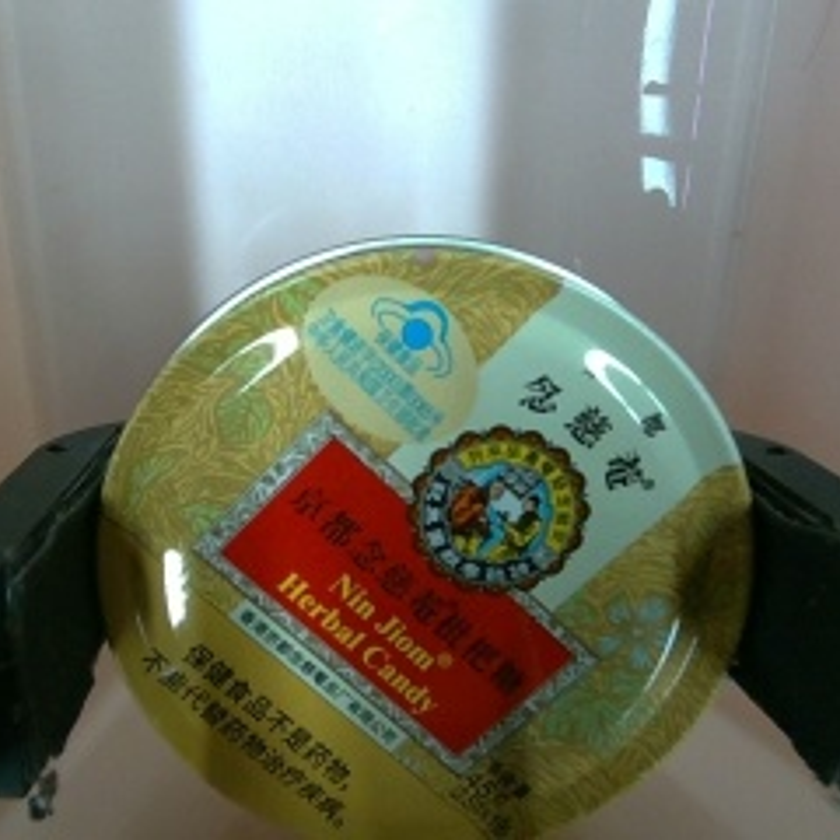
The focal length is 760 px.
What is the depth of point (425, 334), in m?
0.066
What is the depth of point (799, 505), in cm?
7.2
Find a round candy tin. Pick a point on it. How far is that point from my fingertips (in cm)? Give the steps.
Where the fingertips would meet: at (394, 477), depth ≈ 11.2 cm
Round candy tin: at (425, 530), depth ≈ 7.0 cm
Ahead = object depth − fingertip depth = 7.0 − 11.2 = -4.2 cm
Right of the fingertips ≈ -0.1 cm
Down from the fingertips ≈ 0.2 cm
Distance = √(ahead² + right² + down²) = √((-4.2)² + (-0.1)² + 0.2²) = 4.2 cm
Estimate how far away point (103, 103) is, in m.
0.137
